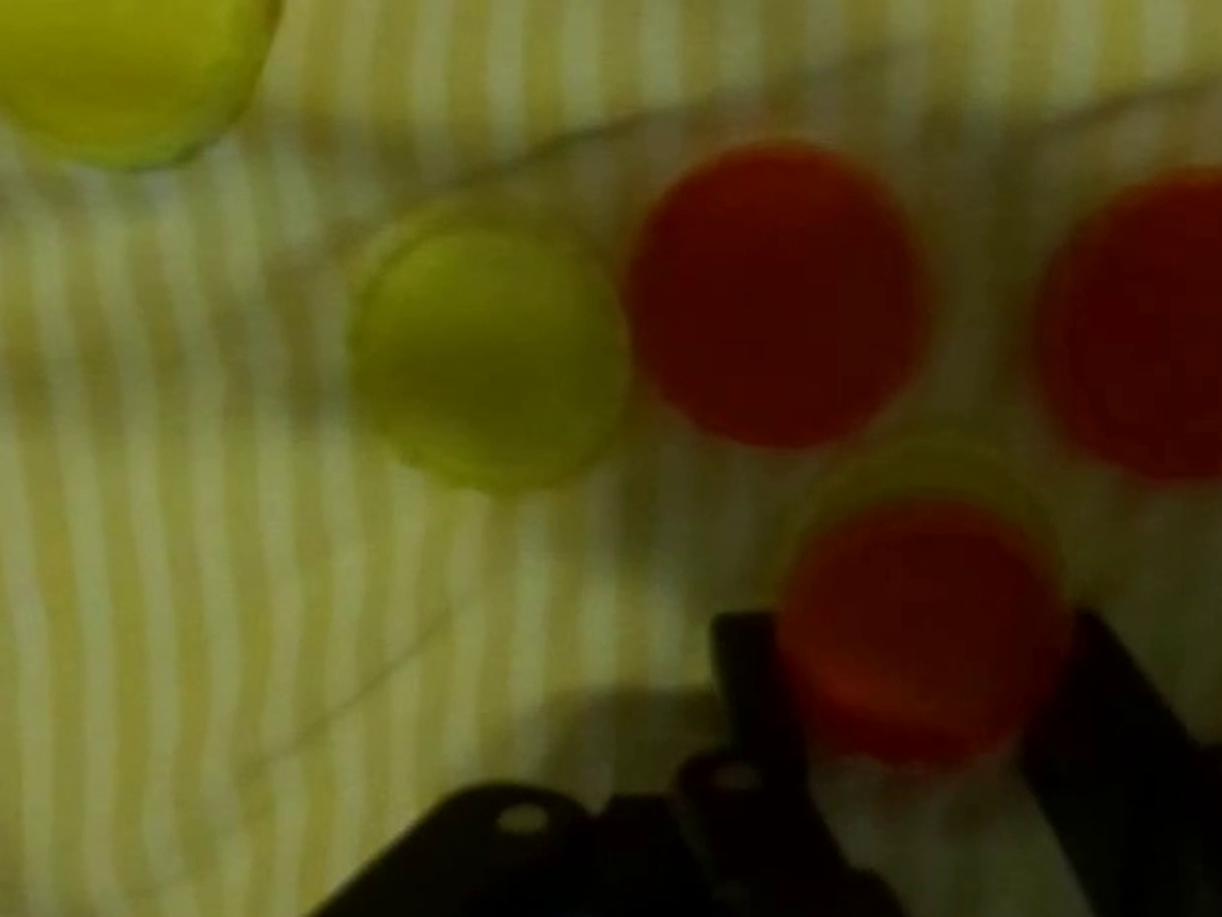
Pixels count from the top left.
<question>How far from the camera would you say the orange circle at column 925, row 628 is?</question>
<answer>14.5 centimeters.</answer>
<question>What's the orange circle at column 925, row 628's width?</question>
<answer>3.0 centimeters.</answer>
